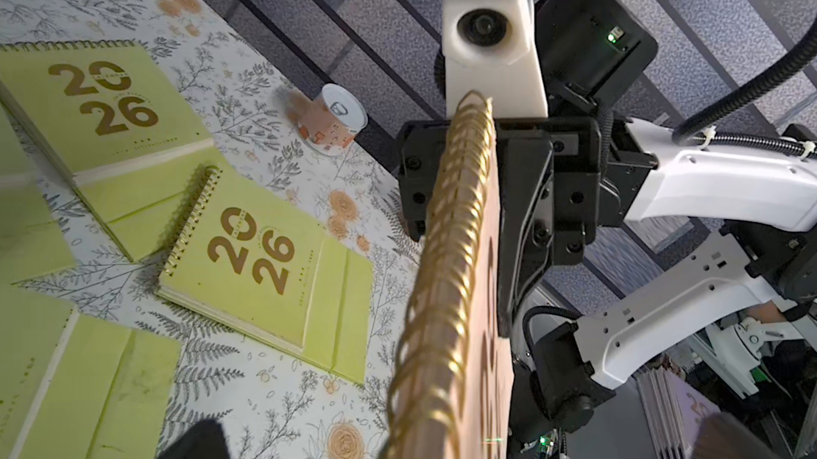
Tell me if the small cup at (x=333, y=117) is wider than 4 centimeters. Yes.
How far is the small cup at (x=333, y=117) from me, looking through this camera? Approximately 653 millimeters.
